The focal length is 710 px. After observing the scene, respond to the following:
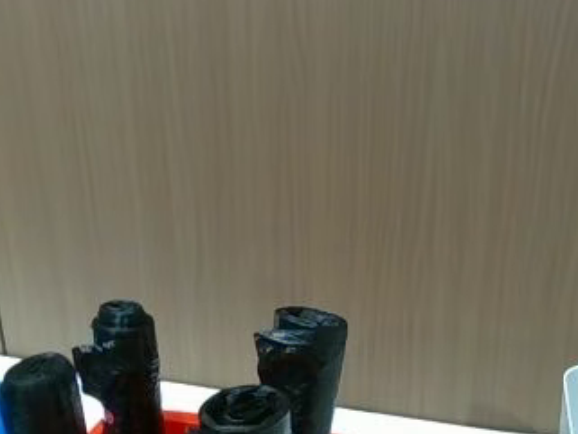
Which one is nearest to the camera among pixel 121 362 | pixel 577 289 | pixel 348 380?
pixel 121 362

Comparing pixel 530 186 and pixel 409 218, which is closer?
pixel 530 186

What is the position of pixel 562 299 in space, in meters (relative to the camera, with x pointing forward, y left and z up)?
(0.558, -0.216, -0.066)

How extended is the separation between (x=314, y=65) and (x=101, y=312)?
0.257m

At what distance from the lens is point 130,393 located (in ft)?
1.450

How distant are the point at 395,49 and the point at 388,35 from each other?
0.012 m

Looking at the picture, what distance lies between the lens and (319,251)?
60.8 cm

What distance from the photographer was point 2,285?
716mm

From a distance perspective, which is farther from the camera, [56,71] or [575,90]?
[56,71]

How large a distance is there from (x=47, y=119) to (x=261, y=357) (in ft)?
1.162

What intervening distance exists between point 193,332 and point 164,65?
0.793ft

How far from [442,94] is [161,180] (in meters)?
0.252

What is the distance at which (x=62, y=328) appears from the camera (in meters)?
0.708

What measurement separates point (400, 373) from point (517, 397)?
10.1 centimetres

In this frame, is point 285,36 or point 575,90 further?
point 285,36

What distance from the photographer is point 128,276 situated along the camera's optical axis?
66.9 cm

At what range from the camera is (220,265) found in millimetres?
639

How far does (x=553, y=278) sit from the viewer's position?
55.6 cm

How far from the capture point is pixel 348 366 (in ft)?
2.066

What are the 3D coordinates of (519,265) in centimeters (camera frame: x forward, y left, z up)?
(56.1, -18.2, -3.9)

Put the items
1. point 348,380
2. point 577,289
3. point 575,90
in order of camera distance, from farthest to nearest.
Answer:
point 348,380 > point 577,289 > point 575,90

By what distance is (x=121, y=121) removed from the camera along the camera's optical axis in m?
0.635

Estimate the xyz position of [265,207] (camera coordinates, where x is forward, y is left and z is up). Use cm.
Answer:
(61.2, 2.0, 0.7)
